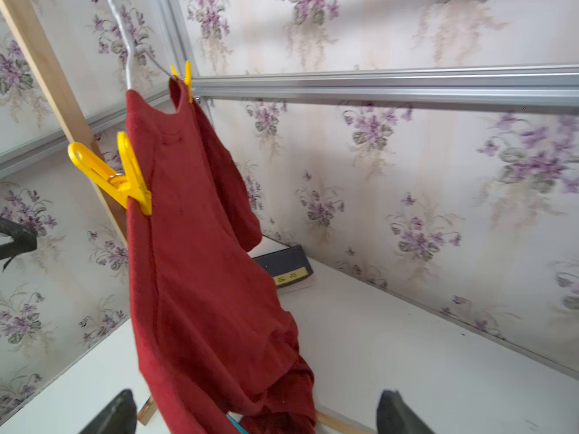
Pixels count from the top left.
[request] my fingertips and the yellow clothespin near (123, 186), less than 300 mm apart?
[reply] Yes.
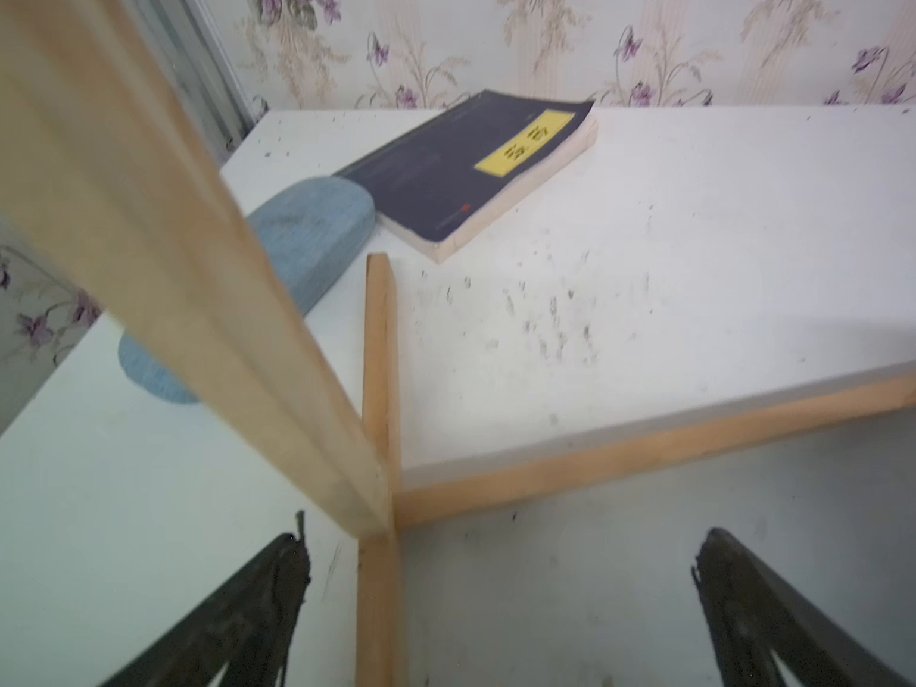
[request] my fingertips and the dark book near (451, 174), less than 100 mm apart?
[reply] No.
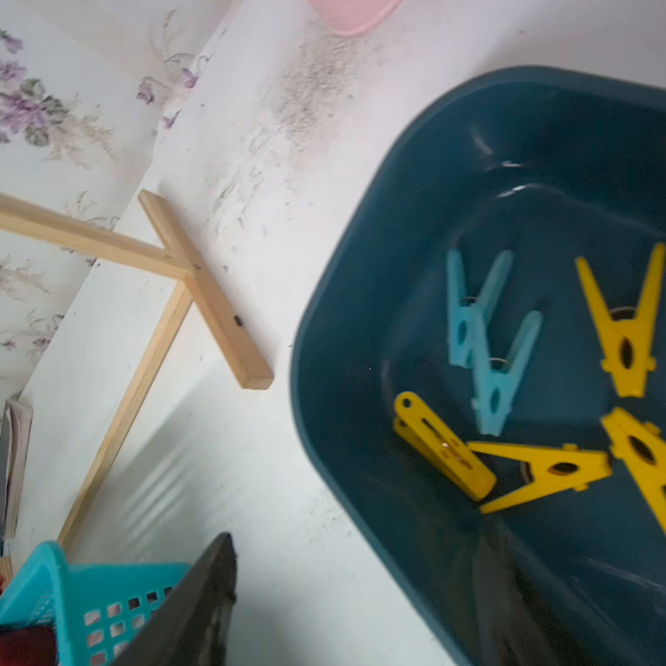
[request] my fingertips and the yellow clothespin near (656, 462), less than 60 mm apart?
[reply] No.
